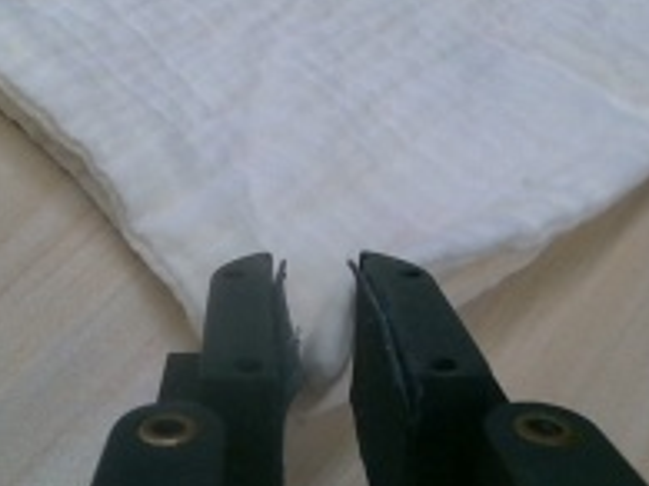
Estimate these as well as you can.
Prompt: Looking at this photo, what's the depth of the cloth at x=324, y=347, in cm? Answer in a sentence.
Response: The range from the camera to the cloth at x=324, y=347 is 12.2 cm.

Prompt: If I'm looking through this camera, how far away is the surface at x=11, y=257, in cm? Answer in a sentence.
Response: Along the camera's viewing axis, the surface at x=11, y=257 is 14.1 cm out.

Prompt: Less than 20 cm between the lens and the surface at x=184, y=121?
Response: yes

Prompt: Which is at a greater distance from the camera, the surface at x=104, y=251 or the surface at x=450, y=394? Answer in a sentence.
Response: Between the surface at x=104, y=251 and the surface at x=450, y=394, the one lying at greater depth is the surface at x=104, y=251.

Prompt: Is the surface at x=514, y=108 located more distant from the camera compared to the surface at x=424, y=228?
Response: yes

Prompt: So how far away from us is the surface at x=31, y=384 in this picture, in cm? Answer in a sentence.
Response: The estimated depth of the surface at x=31, y=384 from the camera is 12.7 cm.

Prompt: Please estimate how far the surface at x=424, y=228 lies from the cloth at x=324, y=347. [cm] Answer in a sentence.
Response: The distance of the surface at x=424, y=228 from the cloth at x=324, y=347 is about 5.4 cm.

